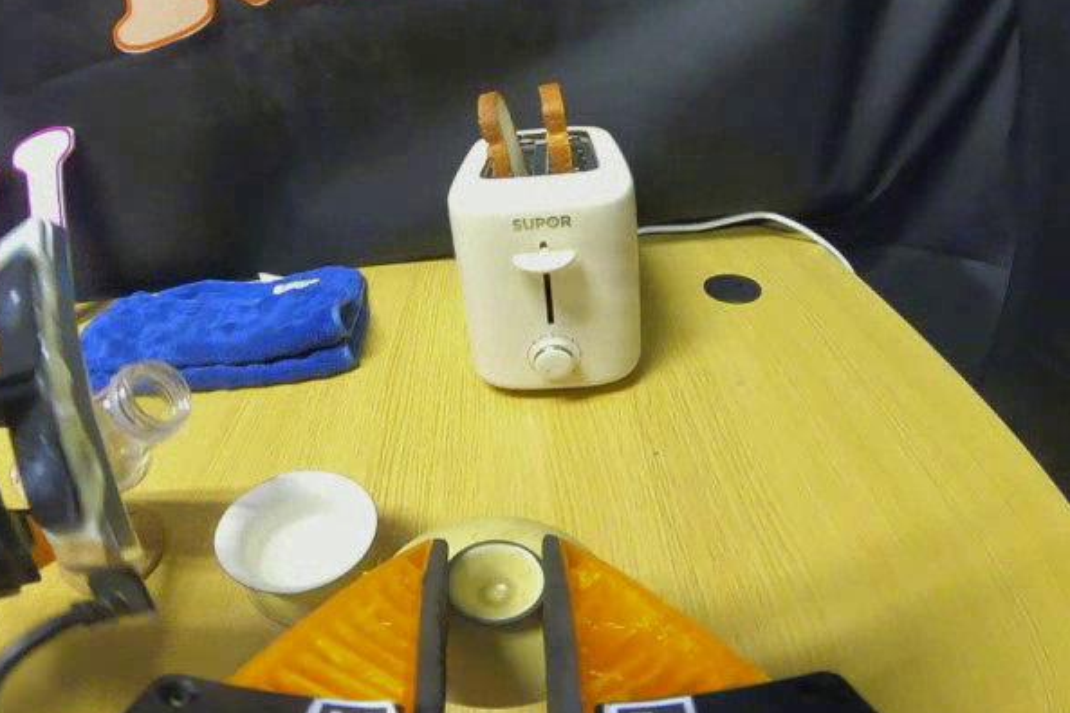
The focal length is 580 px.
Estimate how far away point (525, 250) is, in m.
0.359
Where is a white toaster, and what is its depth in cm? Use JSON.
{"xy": [545, 224], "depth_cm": 34.9}
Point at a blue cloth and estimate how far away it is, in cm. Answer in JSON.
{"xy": [242, 333], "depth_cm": 51.1}
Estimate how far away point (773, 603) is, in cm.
23.0
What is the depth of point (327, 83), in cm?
56.5
